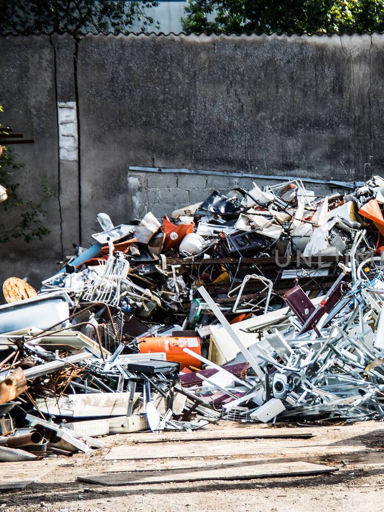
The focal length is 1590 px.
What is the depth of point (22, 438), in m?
13.531
